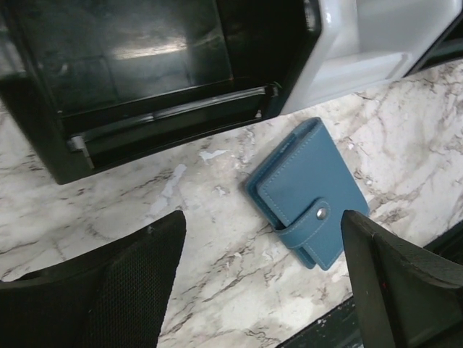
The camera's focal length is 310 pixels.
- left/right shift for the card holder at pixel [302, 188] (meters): right 0.025
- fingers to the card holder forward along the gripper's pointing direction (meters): 0.058
